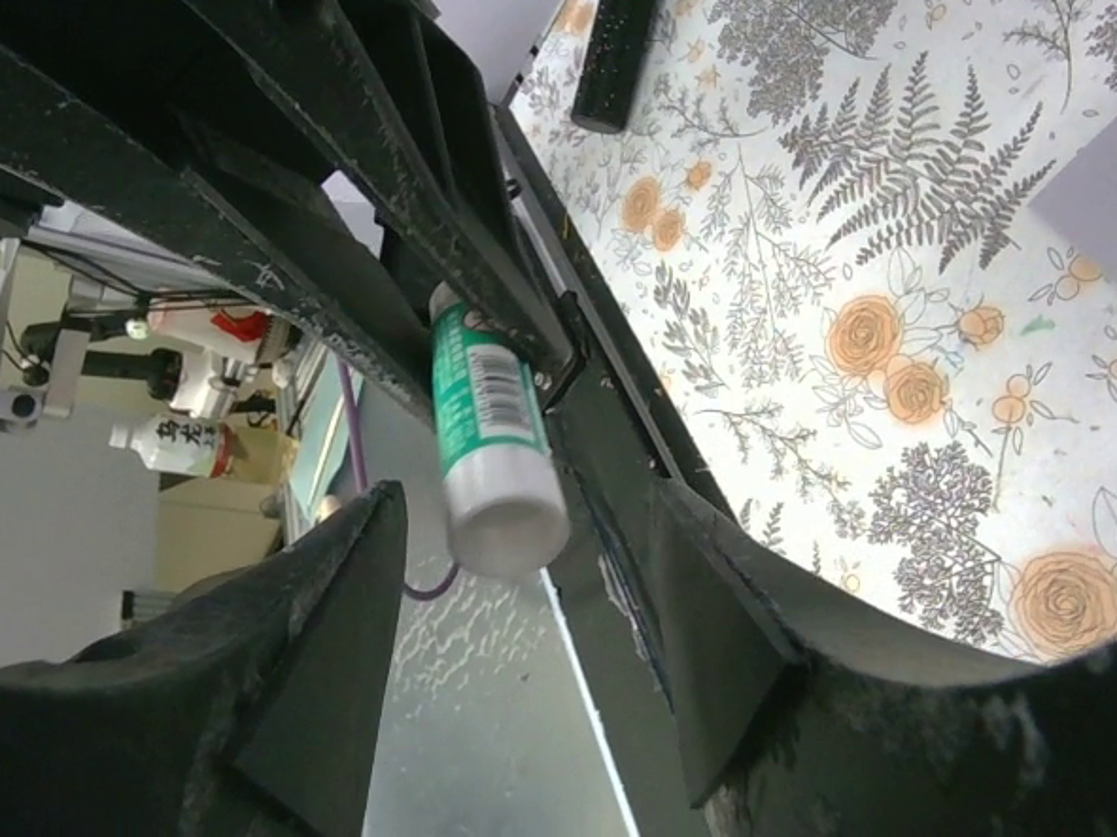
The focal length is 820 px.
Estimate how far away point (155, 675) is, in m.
0.060
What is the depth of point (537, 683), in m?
0.549
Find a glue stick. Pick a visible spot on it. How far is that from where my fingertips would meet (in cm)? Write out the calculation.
Where the fingertips would meet: at (526, 493), depth: about 14.9 cm
Glue stick: at (503, 488), depth: about 12.8 cm
Forward = object depth - fingertip depth = 12.8 - 14.9 = -2.1 cm
Right of the fingertips: about -0.4 cm
Down from the fingertips: about -0.3 cm
Distance = sqrt(forward^2 + right^2 + down^2) = sqrt((-2.1)^2 + (-0.4)^2 + (-0.3)^2) = 2.2 cm
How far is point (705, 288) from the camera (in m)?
0.491
